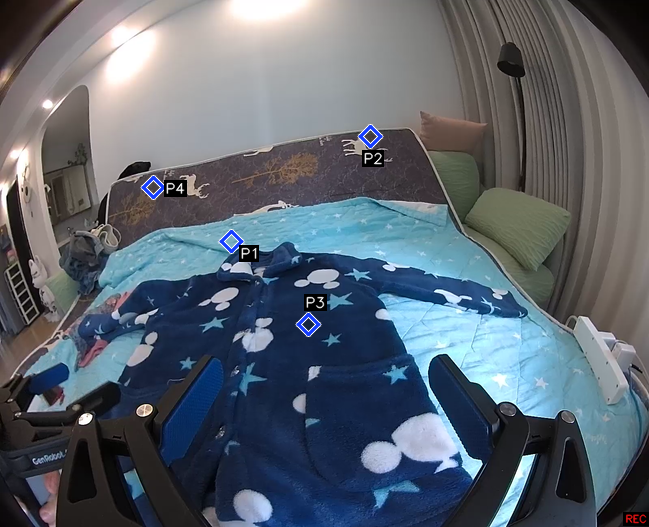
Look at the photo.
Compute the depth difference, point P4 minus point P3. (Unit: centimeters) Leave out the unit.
76.9
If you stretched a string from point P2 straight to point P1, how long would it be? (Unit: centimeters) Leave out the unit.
91.4
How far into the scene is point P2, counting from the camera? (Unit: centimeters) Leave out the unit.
116.4
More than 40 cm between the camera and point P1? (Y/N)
Y.
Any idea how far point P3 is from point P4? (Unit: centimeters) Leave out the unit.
140.8
